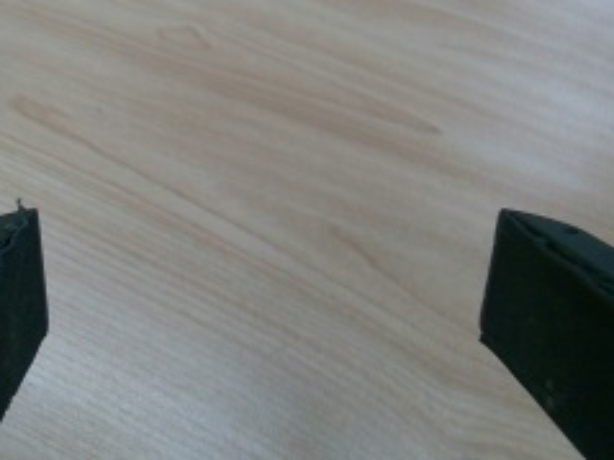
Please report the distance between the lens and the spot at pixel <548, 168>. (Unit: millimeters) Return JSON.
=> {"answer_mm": 221}
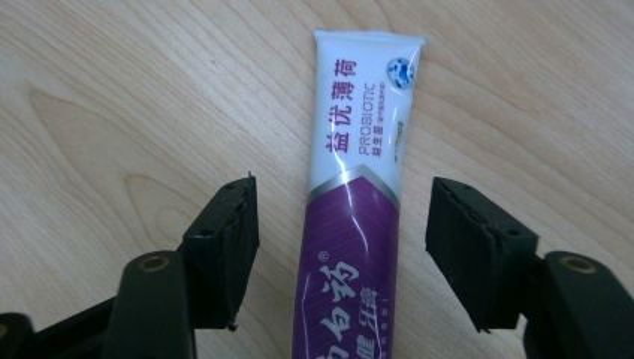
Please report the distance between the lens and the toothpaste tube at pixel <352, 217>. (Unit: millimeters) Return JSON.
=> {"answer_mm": 111}
